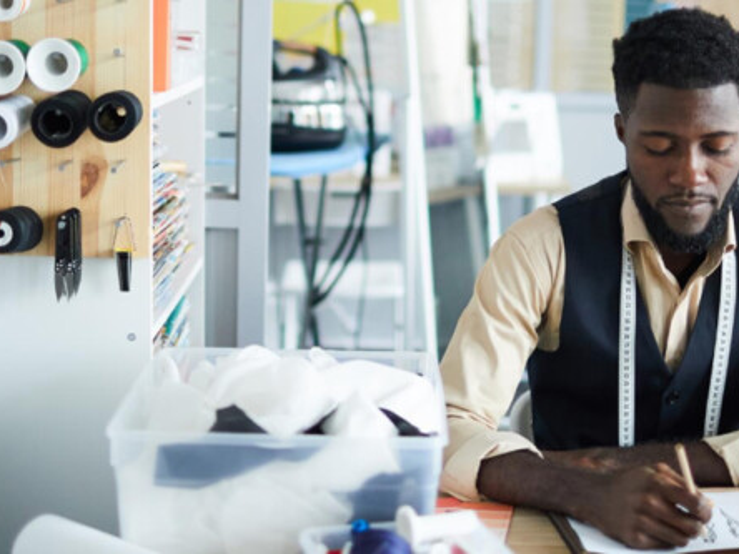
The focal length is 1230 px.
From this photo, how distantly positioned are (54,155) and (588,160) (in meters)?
3.02

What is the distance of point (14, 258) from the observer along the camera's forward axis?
6.23 feet

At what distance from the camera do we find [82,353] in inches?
76.6

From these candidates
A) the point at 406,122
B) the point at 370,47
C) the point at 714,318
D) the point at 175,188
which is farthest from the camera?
the point at 370,47

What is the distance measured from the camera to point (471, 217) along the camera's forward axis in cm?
386

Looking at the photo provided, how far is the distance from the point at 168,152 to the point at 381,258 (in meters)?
2.11

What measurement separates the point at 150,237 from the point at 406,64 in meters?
1.79

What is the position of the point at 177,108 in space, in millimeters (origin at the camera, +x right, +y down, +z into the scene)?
(-406, -355, 2607)

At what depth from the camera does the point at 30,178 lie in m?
1.84

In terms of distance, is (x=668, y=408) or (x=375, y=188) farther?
(x=375, y=188)

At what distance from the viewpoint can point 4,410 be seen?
6.40 ft

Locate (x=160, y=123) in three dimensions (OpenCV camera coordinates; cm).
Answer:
(-44, -32, 261)

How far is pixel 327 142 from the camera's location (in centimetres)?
345

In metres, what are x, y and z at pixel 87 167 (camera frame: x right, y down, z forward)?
(-0.42, -0.16, 1.85)

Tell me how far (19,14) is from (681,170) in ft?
3.18

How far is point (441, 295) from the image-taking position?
4.01 meters

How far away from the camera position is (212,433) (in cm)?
117

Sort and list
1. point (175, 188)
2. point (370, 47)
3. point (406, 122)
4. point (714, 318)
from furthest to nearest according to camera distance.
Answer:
1. point (370, 47)
2. point (406, 122)
3. point (175, 188)
4. point (714, 318)

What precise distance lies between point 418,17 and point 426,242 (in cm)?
68

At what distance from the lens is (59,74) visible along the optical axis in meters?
1.81

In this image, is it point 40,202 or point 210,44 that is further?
point 210,44

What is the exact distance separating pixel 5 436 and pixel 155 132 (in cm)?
75

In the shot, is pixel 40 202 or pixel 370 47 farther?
pixel 370 47
